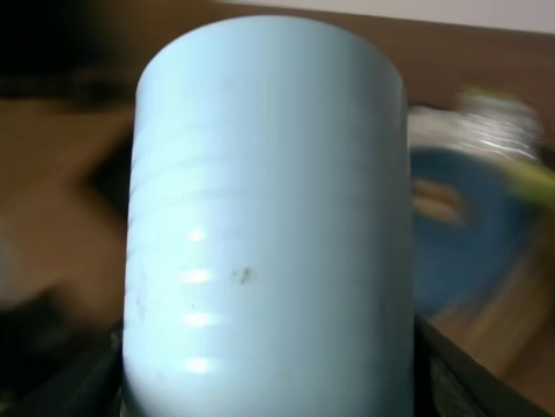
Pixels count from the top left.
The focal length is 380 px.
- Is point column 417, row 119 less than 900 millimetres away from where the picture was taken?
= Yes.
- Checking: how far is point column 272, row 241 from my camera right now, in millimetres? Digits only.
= 67
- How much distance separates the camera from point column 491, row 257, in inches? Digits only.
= 14.9
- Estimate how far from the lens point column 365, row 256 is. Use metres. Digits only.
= 0.072
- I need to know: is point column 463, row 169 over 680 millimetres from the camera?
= No.
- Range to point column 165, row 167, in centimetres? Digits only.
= 7.5
